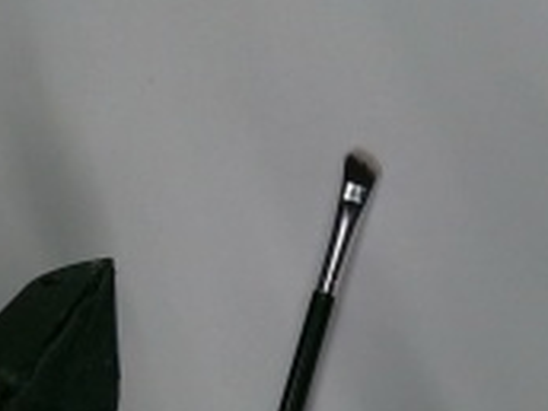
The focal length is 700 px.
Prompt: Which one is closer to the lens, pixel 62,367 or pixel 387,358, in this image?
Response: Pixel 62,367

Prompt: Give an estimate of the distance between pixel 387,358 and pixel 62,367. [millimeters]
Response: ~152 mm

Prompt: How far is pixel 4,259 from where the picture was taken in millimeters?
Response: ~241 mm

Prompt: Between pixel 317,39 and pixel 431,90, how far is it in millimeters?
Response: ~48 mm

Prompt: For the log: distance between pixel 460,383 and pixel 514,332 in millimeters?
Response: ~24 mm

